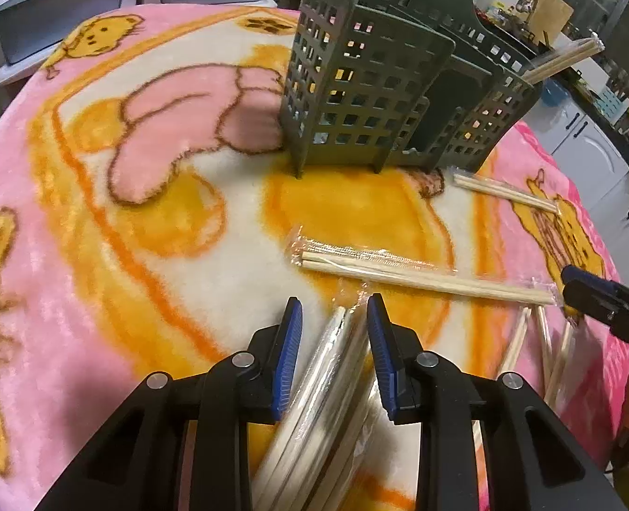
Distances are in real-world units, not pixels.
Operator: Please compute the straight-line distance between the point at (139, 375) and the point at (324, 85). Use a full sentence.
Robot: The Euclidean distance from the point at (139, 375) to the point at (324, 85) measures 15.6 centimeters.
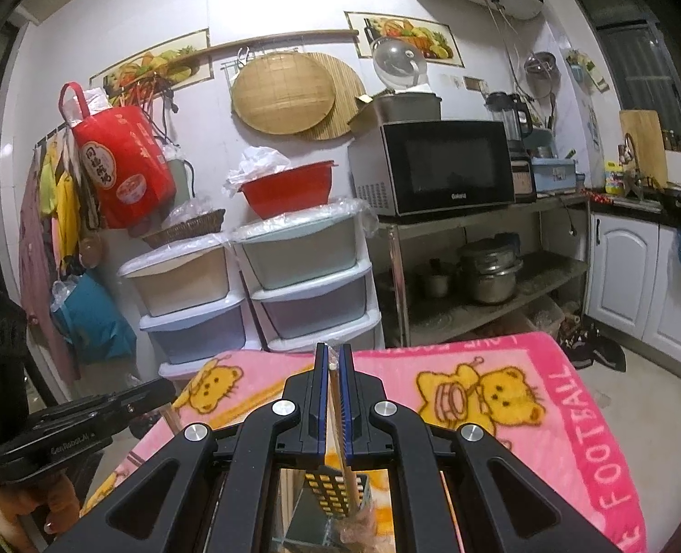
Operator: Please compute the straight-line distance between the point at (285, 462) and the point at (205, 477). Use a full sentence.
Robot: The Euclidean distance from the point at (285, 462) to the point at (205, 477) measures 2.3 centimeters.
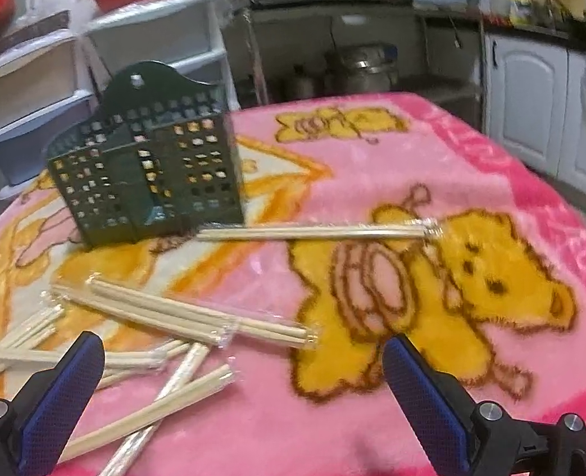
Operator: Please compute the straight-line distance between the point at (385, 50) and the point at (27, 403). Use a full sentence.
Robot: The Euclidean distance from the point at (385, 50) to the point at (27, 403) measures 123.1 centimeters.
